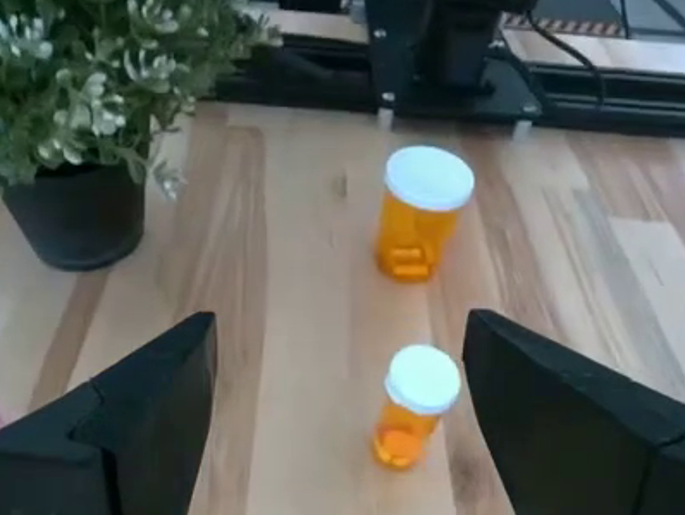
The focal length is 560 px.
If this photo were mirrored left to right, would the potted plant end up on the left half?

no

If a sideways scanning beam hits the small orange medicine bottle at (424,374) after the potted plant, is it travelling toward the right or left?

right

Sliding a ruler held flat across the picture from its bottom edge upward, which of the small orange medicine bottle at (424,374) or the potted plant does the ruler reach first?

the small orange medicine bottle

